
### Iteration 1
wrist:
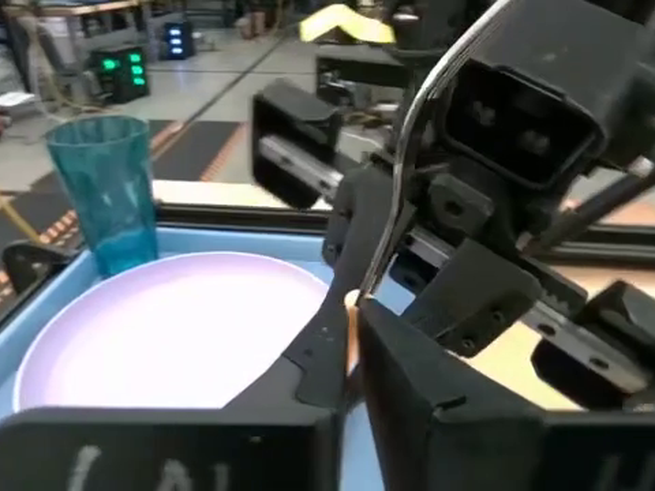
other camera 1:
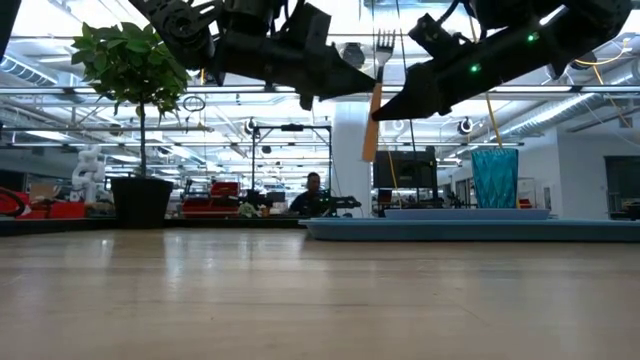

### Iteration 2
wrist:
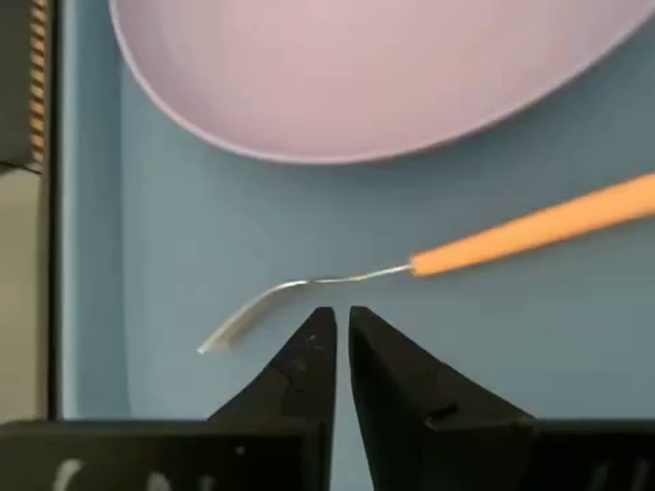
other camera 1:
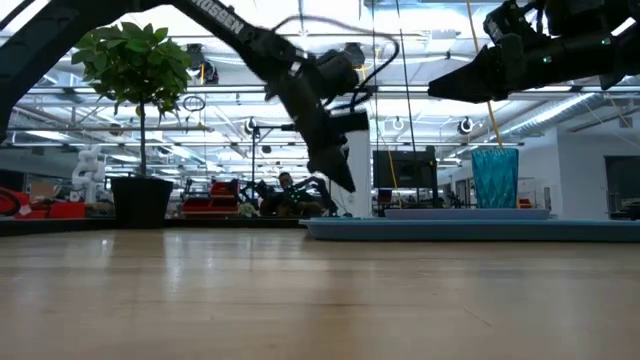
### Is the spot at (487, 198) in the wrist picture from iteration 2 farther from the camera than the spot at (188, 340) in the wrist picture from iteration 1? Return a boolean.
False

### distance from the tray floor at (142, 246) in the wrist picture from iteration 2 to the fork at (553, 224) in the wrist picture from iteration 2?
7.2 inches

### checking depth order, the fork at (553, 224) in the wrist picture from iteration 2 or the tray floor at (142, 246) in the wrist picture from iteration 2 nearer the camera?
The fork

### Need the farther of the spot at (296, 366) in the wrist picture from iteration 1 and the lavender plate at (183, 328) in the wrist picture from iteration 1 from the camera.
The lavender plate at (183, 328) in the wrist picture from iteration 1

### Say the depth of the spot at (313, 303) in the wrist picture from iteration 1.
15.6 inches

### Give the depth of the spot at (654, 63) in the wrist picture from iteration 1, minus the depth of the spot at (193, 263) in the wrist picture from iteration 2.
-3.4 inches

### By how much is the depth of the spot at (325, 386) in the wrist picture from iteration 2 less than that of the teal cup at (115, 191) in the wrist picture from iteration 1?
12.9 inches

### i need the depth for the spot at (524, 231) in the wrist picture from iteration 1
6.3 inches

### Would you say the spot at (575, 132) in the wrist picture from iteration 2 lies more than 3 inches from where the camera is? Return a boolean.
True

